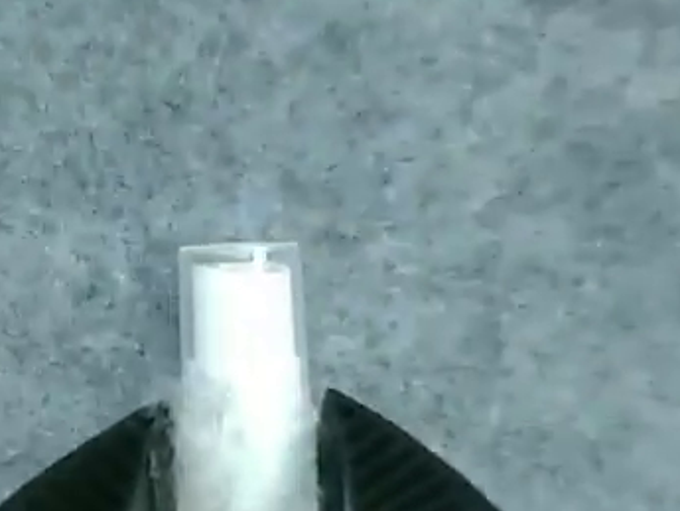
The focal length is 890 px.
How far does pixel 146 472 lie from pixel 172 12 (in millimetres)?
64

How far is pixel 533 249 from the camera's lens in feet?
0.413

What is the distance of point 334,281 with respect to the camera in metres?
0.130

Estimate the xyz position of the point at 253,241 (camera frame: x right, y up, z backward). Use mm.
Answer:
(-13, 2, -130)

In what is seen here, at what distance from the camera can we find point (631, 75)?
121mm

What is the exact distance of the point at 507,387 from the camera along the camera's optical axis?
12.9 centimetres

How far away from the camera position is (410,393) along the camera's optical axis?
131 millimetres

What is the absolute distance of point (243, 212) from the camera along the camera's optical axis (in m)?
0.129

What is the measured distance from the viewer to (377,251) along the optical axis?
12.8 centimetres

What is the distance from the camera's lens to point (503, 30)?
12.2 cm

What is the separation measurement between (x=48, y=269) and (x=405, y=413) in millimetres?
59

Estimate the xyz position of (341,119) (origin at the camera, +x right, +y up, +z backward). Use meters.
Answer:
(0.000, 0.019, -0.126)

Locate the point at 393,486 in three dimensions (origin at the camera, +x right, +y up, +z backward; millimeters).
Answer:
(6, -27, -106)

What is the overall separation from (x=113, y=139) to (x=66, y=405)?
0.043m

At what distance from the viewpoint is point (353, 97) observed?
0.125m

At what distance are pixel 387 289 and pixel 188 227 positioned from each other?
0.100 ft

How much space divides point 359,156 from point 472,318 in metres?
0.028

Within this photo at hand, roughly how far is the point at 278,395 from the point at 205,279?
0.019 m
